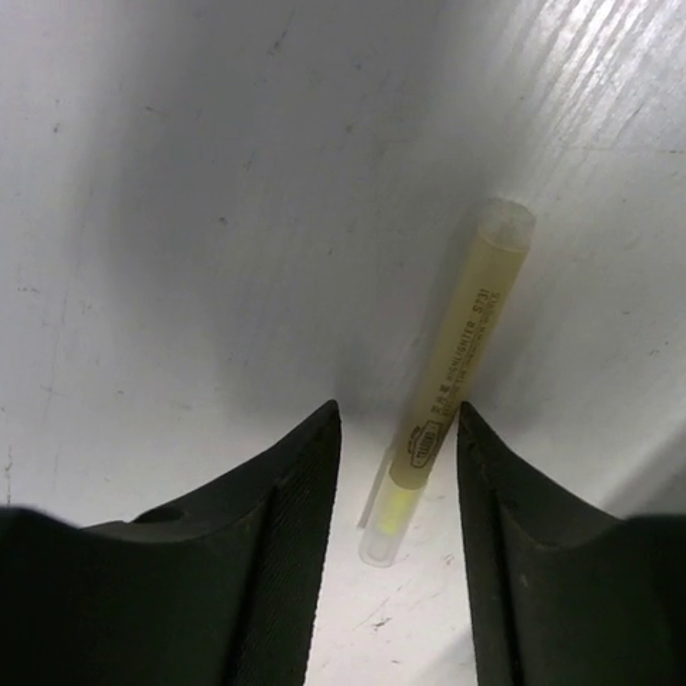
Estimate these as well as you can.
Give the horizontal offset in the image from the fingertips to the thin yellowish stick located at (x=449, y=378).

13 millimeters right

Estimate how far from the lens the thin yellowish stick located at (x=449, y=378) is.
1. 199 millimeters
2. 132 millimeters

2.

